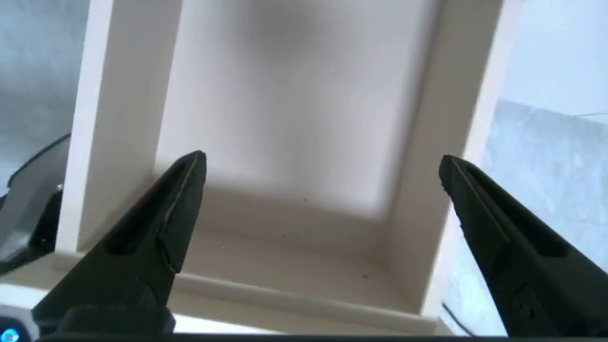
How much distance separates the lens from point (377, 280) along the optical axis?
0.331 meters

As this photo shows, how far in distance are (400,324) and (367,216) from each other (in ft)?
0.501

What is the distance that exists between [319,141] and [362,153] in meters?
0.056

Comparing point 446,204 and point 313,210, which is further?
point 313,210

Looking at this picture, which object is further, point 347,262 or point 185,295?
point 347,262

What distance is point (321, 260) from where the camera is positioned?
0.364 metres

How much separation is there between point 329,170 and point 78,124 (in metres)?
0.263

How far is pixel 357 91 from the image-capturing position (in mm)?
383

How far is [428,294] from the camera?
270mm

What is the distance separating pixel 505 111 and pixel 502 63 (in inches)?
22.40

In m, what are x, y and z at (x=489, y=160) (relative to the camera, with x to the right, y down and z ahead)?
(0.454, -0.025, 0.750)

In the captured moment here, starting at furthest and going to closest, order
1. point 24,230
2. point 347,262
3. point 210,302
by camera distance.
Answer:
point 24,230
point 347,262
point 210,302

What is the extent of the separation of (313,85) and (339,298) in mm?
243

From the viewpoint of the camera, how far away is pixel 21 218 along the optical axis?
1.678 ft

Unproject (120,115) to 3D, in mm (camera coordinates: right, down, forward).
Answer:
(-167, -50, 281)

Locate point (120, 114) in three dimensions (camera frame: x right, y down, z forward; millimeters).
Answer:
(-166, -51, 280)

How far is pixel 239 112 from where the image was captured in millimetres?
379

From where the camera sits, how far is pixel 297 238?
40.9 cm

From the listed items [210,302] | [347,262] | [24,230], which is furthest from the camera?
[24,230]

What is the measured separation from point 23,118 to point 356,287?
2.699 feet

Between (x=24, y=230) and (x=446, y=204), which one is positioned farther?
(x=24, y=230)

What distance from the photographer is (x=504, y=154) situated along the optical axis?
2.486ft

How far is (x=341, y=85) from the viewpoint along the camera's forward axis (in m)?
0.382
